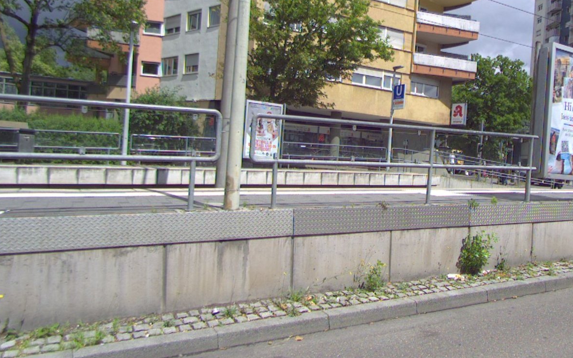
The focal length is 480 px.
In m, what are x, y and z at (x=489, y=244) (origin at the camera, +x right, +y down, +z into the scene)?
(2.60, 0.81, 5.87)

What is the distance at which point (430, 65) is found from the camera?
31916 mm

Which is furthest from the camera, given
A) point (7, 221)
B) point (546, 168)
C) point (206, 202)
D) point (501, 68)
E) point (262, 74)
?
point (501, 68)

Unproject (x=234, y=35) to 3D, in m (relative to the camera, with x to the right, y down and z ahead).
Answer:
(-0.47, -1.28, 4.48)

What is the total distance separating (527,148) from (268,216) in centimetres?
396

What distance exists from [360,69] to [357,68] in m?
0.22

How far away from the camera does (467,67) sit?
3210 centimetres

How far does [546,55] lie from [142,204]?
5624mm

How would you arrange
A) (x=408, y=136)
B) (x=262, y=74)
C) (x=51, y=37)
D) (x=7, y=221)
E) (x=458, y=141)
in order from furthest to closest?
(x=458, y=141)
(x=408, y=136)
(x=51, y=37)
(x=262, y=74)
(x=7, y=221)

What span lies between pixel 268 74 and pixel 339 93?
297 inches

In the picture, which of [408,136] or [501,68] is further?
[501,68]

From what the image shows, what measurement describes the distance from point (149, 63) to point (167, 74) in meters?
6.54

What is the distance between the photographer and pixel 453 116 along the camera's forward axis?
32843 mm

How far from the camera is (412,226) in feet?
17.7

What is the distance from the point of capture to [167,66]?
3554 centimetres

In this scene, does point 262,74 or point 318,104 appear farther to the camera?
point 318,104

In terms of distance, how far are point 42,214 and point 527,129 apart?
232 inches

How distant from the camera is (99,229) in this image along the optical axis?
4056 mm

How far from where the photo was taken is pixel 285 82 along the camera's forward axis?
24312mm

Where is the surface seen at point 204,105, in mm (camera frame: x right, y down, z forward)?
(-715, -634, 4344)

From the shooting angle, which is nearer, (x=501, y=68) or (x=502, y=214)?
(x=502, y=214)

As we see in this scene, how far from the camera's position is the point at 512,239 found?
612 cm

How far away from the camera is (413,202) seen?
5415mm
